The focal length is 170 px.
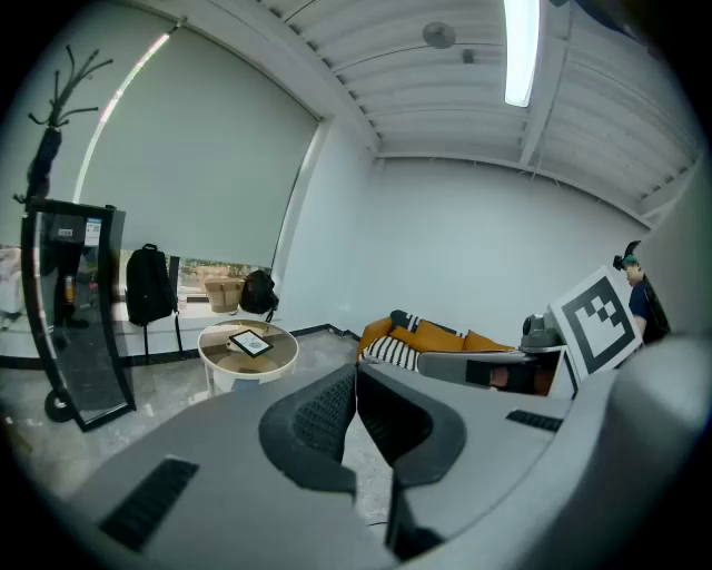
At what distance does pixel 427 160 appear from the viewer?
199.0cm

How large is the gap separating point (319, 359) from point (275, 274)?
3.451 ft

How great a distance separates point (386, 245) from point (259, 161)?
178.5 cm

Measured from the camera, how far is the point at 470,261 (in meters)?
1.77

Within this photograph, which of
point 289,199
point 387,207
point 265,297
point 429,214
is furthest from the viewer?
point 387,207

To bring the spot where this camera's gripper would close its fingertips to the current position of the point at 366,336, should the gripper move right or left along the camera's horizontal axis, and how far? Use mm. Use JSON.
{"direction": "right", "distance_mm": 109}

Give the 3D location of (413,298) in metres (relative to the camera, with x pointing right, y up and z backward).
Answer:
(0.742, -0.181, -2.082)

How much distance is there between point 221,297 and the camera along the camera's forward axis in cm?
124.1

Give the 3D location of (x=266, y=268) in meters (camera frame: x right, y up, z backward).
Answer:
(-0.972, 0.175, -1.735)

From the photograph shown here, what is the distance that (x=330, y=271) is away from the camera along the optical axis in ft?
7.44

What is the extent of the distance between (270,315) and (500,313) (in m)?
2.51

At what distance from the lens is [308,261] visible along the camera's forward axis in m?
1.90

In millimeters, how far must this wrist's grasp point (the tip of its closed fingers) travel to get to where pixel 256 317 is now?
1720

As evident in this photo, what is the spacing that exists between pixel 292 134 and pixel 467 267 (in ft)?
8.20

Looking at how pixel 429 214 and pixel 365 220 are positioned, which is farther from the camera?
pixel 365 220

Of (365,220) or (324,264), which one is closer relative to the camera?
(324,264)

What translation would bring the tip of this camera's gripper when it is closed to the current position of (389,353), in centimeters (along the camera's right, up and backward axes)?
(32.7, -60.6, -142.8)

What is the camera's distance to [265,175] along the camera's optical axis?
1.39 meters

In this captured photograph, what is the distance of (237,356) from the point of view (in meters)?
0.82

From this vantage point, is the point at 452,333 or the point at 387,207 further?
the point at 387,207

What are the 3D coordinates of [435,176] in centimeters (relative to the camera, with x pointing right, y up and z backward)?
(109.6, 147.5, -194.7)

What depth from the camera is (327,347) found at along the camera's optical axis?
2033 mm

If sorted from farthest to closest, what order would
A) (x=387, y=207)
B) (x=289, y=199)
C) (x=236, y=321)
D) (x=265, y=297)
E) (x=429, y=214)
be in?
(x=387, y=207) → (x=429, y=214) → (x=289, y=199) → (x=265, y=297) → (x=236, y=321)

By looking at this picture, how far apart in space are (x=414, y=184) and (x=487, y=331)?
211.9 cm

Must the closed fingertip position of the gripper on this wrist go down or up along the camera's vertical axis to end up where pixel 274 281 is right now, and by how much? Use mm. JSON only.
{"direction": "up", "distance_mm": 93}

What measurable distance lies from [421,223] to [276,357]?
2.15m

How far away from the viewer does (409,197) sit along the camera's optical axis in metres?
2.12
